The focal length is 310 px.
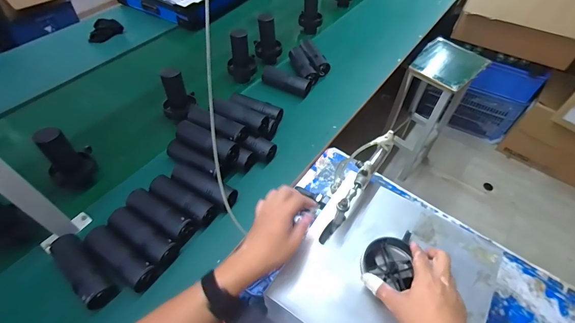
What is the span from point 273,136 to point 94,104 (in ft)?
2.561

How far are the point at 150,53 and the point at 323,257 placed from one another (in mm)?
1117

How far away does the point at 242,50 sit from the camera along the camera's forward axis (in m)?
1.012

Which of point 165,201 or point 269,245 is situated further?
point 165,201

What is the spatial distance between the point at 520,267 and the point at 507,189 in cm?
128.8

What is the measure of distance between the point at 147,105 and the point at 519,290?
3.401 ft

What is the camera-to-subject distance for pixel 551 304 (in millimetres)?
630

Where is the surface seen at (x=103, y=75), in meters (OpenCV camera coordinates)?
(-0.680, -0.319, 1.139)

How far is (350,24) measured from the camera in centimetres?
136.6

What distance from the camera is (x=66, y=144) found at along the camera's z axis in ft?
2.255

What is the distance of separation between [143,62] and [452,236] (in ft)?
4.033

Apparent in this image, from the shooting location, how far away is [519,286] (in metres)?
0.656

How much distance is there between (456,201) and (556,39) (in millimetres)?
886

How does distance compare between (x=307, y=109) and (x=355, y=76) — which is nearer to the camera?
(x=307, y=109)

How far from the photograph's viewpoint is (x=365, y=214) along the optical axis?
1.882ft

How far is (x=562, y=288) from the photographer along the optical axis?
655 millimetres

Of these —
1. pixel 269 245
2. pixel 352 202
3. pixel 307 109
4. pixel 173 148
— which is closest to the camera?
pixel 269 245

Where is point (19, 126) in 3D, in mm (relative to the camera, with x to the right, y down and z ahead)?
(-915, -121, 1050)

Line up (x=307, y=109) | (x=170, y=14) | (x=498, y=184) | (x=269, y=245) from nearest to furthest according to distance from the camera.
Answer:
(x=269, y=245), (x=307, y=109), (x=170, y=14), (x=498, y=184)

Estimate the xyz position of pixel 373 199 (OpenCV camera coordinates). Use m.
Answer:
(0.167, 0.073, 0.596)

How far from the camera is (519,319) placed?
614mm

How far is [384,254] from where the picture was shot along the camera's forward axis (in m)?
0.535

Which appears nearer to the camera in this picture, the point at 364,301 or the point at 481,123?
the point at 364,301
